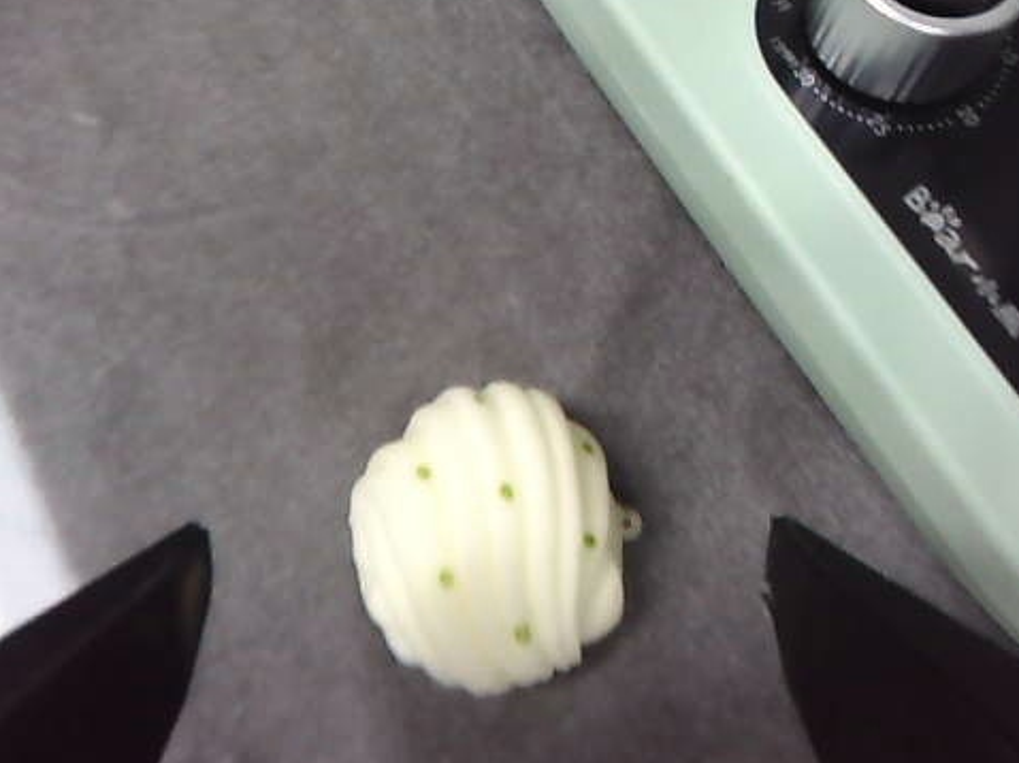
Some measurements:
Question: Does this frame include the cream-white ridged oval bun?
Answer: yes

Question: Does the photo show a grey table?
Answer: yes

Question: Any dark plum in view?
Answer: no

